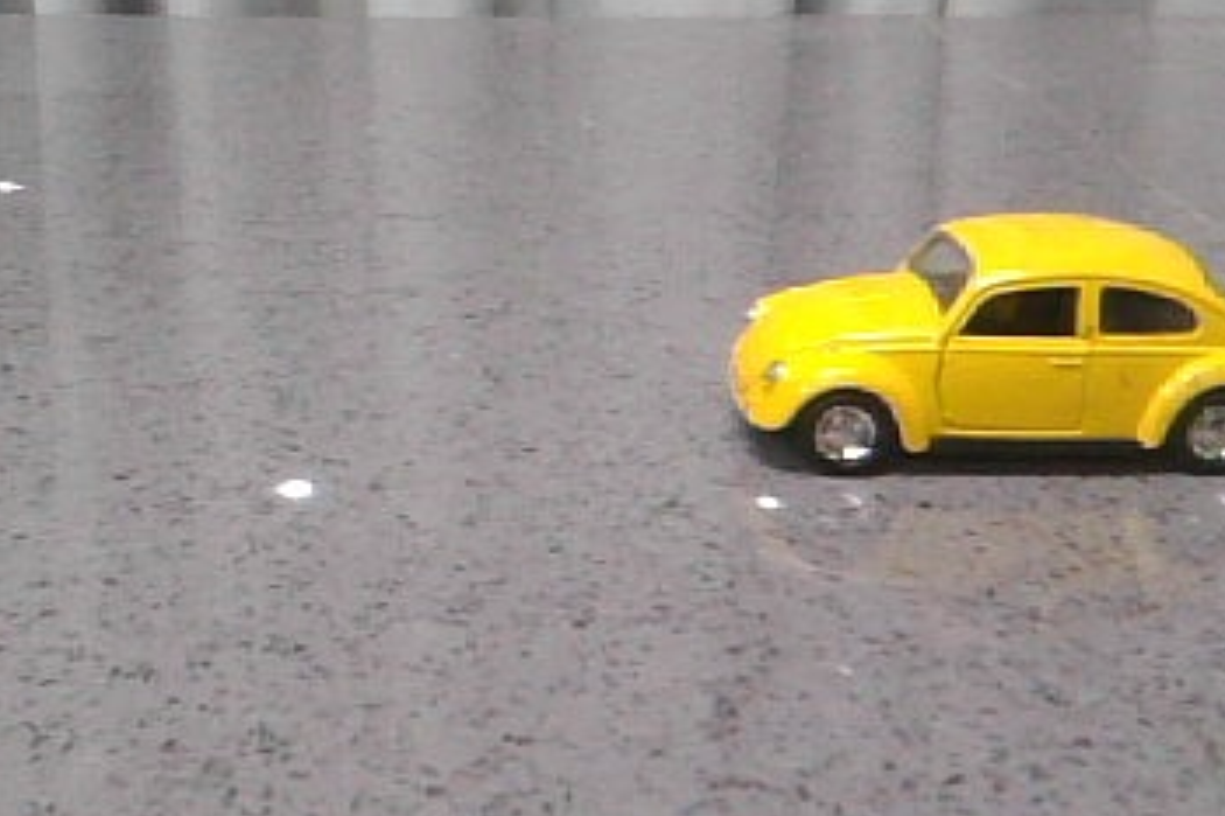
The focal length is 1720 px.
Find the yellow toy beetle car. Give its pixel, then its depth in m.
(1048, 327), 0.313 m
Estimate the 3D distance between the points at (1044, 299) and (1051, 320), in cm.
0.4
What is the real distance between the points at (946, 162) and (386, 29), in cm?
25.9
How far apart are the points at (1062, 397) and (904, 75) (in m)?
0.476
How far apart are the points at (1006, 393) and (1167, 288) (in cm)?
3.5
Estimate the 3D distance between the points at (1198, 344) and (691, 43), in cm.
47.1
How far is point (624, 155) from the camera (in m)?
0.798
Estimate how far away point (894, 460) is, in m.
0.316
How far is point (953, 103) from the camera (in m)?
0.766
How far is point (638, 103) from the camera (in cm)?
78.0
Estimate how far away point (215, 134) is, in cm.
78.7
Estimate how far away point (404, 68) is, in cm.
76.3
